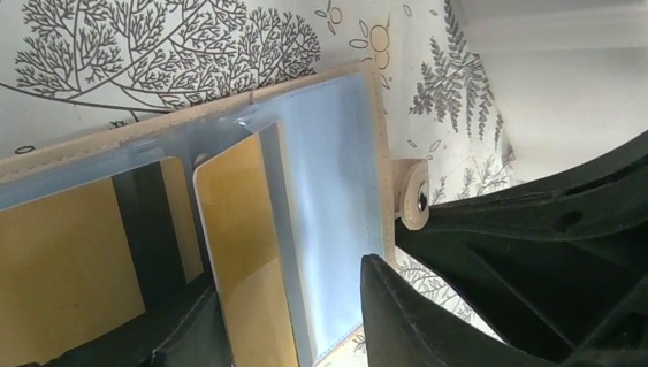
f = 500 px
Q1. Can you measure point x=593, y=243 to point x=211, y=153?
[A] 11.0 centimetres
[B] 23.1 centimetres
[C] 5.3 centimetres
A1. A

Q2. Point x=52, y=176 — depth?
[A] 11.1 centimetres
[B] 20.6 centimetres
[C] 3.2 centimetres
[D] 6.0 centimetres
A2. A

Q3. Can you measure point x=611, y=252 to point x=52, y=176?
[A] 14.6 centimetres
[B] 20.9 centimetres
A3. A

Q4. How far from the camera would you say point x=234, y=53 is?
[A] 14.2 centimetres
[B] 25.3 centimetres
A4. A

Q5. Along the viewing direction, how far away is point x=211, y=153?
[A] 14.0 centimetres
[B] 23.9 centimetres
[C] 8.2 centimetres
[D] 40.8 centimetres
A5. A

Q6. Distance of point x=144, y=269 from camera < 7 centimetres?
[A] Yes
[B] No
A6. B

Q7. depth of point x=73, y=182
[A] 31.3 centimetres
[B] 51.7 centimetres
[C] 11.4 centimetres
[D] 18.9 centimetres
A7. C

